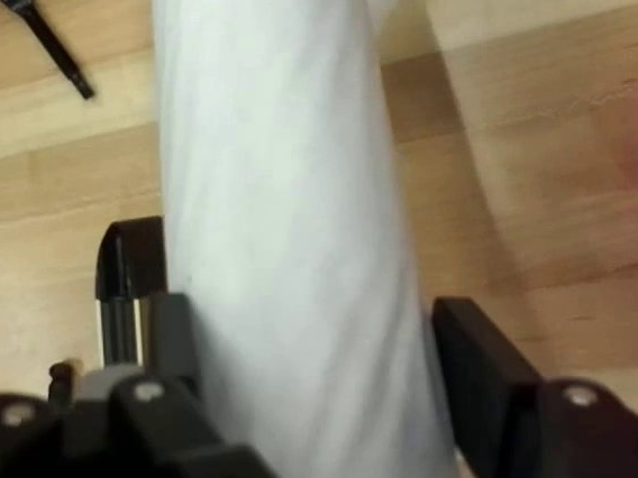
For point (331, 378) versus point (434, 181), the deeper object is point (434, 181).
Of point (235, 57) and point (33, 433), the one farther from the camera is point (235, 57).
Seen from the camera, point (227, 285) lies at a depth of 0.149 meters.
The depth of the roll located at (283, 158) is 0.155 meters.
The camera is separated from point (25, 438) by 0.104 meters.
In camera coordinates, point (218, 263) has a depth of 0.151 meters.
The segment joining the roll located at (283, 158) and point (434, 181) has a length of 0.136 meters.
